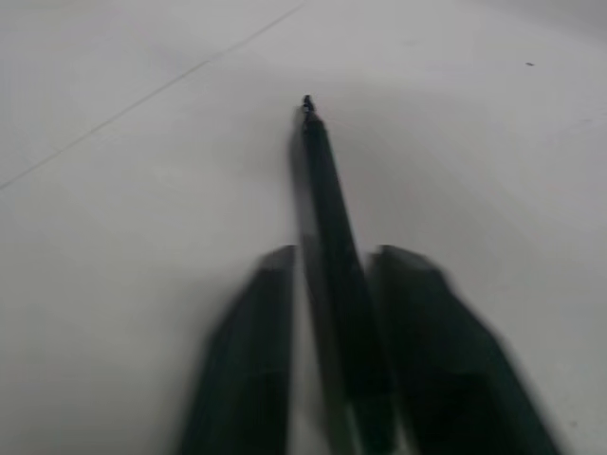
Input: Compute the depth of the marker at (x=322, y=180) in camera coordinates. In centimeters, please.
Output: I'd say 10.6 cm.
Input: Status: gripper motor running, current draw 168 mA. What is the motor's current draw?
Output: 168 mA
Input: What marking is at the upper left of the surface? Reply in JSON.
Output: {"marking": "thin dark diagonal line"}
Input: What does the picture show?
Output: A blurry close-up of a thin, dark, pen-like object with a pointed tip between two dark gripper fingers, over a pale surface.
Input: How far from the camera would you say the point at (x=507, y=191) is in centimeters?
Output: 10.5 cm, roughly.
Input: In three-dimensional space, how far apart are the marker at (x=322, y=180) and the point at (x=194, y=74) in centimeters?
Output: It comes to 8.2 cm.
